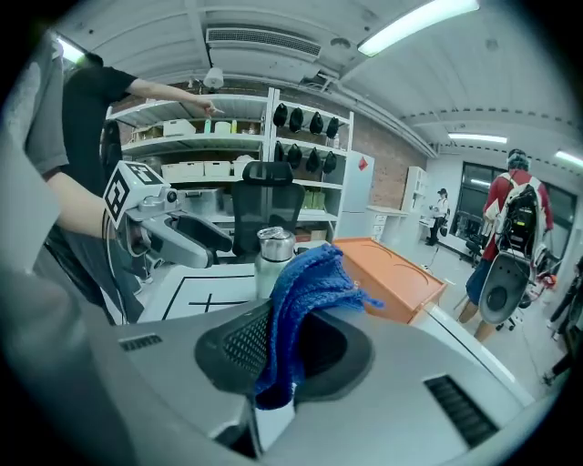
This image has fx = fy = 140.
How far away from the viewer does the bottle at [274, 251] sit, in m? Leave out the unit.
0.188
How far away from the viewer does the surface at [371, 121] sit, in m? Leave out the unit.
2.169
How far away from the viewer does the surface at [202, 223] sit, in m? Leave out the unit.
0.204
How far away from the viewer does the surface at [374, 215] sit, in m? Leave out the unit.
2.160
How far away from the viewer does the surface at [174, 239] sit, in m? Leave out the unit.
0.123
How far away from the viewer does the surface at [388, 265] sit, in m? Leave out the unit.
0.256
